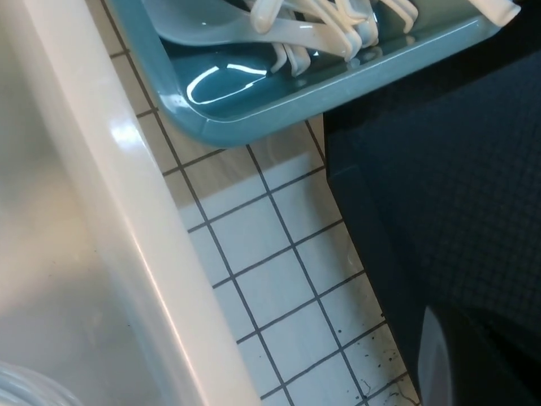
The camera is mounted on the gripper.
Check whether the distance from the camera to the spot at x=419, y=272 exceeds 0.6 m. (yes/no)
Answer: No.
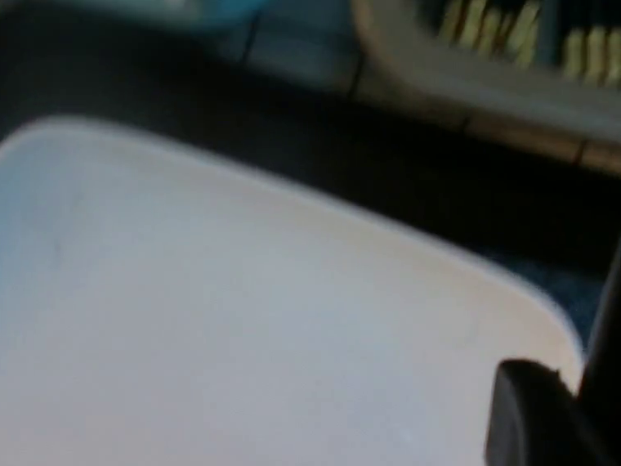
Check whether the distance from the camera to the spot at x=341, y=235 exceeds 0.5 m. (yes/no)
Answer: No.
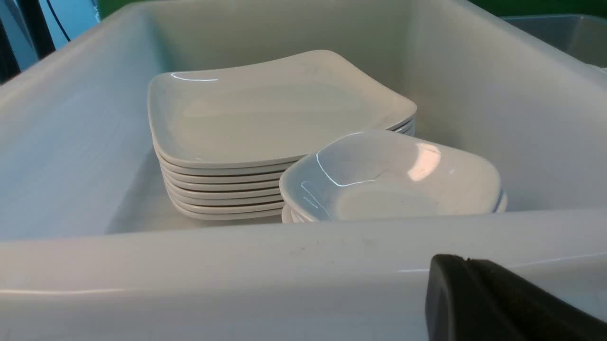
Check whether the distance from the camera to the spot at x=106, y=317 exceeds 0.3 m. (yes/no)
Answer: No.
